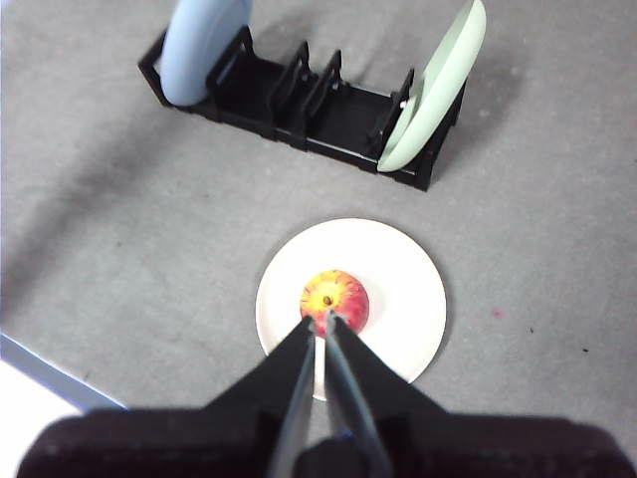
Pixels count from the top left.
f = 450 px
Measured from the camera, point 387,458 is 0.066 m away.
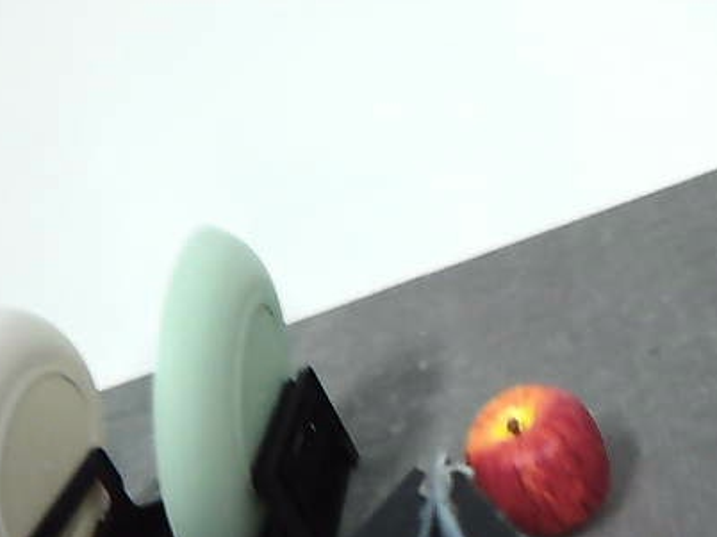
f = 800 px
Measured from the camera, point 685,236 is 0.642 m away.
